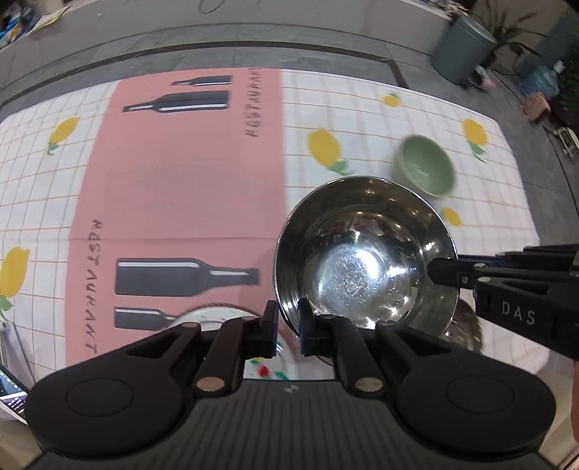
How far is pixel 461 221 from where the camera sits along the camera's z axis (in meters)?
0.37

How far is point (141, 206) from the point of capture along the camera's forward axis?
302 millimetres

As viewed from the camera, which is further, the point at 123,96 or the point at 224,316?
the point at 123,96

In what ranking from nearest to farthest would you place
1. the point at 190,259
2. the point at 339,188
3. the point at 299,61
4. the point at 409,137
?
the point at 339,188, the point at 190,259, the point at 409,137, the point at 299,61

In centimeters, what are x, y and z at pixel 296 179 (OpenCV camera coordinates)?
(0.8, -8.0, 34.2)

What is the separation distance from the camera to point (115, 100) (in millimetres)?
340

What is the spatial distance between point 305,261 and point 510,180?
537 mm

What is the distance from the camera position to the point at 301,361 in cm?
27.2

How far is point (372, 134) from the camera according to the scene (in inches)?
15.08

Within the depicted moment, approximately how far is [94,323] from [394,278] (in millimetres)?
332

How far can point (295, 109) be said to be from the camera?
0.38 meters

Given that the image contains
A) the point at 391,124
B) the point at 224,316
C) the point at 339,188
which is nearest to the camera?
the point at 339,188

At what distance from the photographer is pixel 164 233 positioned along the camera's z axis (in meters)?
0.30

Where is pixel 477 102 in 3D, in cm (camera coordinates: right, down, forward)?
(110.5, -81.9, 114.5)

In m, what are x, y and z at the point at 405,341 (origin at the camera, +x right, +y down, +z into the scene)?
(0.041, 0.035, 0.084)

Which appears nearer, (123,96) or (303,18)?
(123,96)

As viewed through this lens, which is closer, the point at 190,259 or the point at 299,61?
the point at 190,259

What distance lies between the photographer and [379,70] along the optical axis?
1044mm

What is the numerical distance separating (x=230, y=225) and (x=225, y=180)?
0.06 metres

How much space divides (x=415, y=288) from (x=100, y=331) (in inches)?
13.30

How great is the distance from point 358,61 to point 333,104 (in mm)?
943

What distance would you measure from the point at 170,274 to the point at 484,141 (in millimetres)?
629

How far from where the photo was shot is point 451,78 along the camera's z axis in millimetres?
1131
